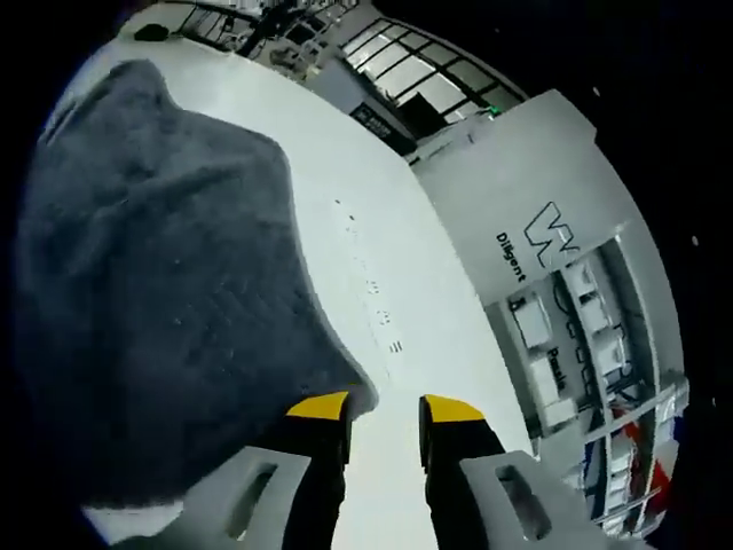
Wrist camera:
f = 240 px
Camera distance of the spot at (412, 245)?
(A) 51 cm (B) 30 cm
A
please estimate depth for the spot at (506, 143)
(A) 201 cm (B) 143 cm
A
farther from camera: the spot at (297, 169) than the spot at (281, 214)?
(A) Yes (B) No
A
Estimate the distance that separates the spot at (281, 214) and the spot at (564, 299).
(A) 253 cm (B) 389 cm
A
